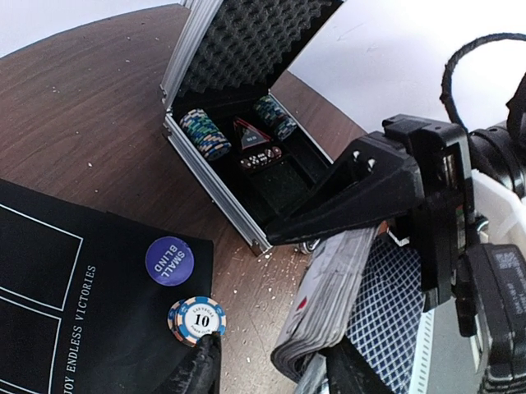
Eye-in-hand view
The way the purple disc must go, vertically in the frame, to land at the silver case at pixel 203,10 is up.
to line up with the gripper, the purple disc should go in the frame to the right.
From the camera's view, the silver case at pixel 203,10 is located, with respect to the hand, on the left.
